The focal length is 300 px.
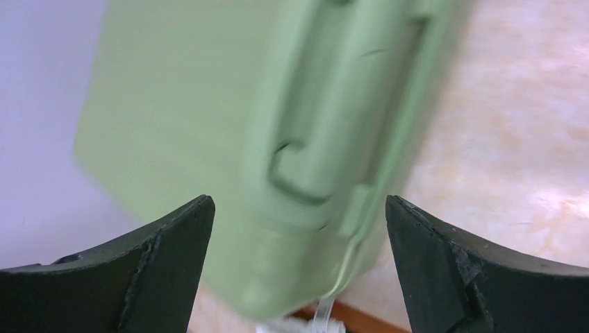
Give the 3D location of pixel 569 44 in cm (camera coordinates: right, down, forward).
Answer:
(27.9, -12.6, 30.6)

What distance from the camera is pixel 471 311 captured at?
76 mm

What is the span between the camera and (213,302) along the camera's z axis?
57.9 centimetres

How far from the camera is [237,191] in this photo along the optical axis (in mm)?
243

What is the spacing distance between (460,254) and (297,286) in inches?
7.12

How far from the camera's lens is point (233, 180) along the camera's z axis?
24.6 cm

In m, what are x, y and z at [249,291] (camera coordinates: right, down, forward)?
(-0.038, 0.095, 0.228)

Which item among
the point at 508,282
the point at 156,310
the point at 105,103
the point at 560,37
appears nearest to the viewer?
the point at 508,282

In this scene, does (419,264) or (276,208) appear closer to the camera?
(419,264)

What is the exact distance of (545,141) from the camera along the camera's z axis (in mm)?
312

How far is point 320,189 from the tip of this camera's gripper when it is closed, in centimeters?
7.0

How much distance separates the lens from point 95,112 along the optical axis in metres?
0.378

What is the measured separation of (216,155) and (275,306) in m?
0.133

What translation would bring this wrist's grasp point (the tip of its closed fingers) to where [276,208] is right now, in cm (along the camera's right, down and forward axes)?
(-1.6, 1.1, 6.4)

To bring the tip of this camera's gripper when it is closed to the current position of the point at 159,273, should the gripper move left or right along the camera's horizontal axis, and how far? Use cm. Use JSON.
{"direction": "left", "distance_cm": 4.3}

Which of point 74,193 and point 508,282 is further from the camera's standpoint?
point 74,193

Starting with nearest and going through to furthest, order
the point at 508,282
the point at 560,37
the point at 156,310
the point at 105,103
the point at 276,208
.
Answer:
1. the point at 508,282
2. the point at 156,310
3. the point at 276,208
4. the point at 560,37
5. the point at 105,103

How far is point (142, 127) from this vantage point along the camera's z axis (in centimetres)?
32.1

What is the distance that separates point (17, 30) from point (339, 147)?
53.7 centimetres

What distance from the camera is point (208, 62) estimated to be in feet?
0.865

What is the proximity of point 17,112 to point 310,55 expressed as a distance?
0.503 meters

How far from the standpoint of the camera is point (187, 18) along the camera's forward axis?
28.2cm

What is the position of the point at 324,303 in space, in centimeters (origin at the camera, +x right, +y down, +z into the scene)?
(3.2, 17.5, 38.2)

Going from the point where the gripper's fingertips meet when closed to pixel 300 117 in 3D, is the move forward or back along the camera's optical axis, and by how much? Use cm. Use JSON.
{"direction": "forward", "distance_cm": 6.7}

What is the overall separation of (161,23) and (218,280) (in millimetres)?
257

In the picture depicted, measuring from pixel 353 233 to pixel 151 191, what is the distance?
0.213 metres

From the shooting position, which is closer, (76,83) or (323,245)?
(323,245)
